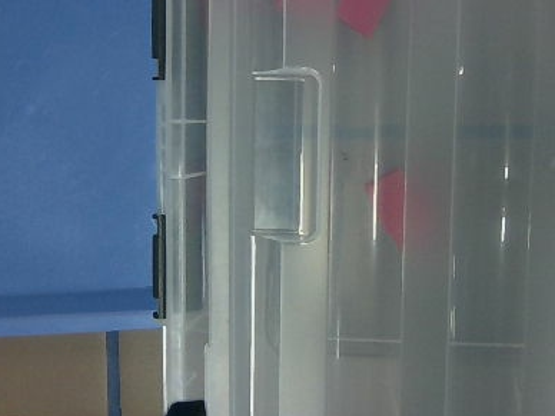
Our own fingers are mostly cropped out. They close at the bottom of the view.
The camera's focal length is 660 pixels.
Getting the TCP in line with the blue tray at (22, 102) takes 264 mm left and 73 mm up.
